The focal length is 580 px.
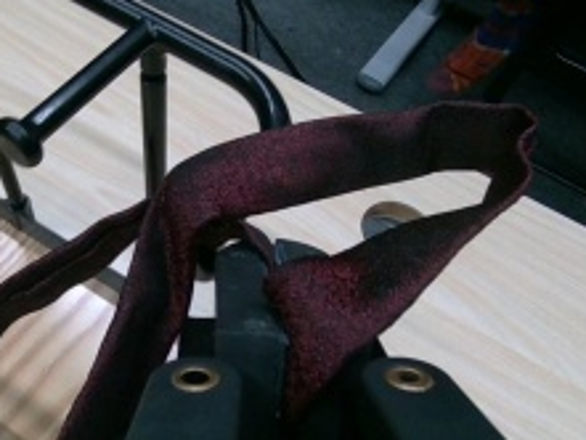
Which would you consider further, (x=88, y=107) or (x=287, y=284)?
(x=88, y=107)

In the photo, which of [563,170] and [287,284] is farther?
[563,170]

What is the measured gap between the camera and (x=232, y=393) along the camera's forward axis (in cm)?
6.8

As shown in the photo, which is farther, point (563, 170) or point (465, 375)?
point (563, 170)

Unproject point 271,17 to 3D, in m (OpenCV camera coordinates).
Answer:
(-0.062, -0.530, 1.543)

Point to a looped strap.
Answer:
(346, 155)

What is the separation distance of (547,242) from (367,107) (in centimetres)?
104.9

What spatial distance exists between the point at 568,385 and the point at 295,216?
0.182 meters

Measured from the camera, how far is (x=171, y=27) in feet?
0.485

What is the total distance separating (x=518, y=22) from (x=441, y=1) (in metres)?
0.577

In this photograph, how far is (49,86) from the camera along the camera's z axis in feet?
1.274

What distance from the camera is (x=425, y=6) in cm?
162.5

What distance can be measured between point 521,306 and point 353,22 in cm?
136.0

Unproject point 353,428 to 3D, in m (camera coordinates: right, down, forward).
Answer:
(0.008, 0.028, 0.077)

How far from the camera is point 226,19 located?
1.500 meters

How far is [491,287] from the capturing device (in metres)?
0.368

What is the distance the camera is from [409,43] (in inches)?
59.90

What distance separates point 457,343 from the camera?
339 mm
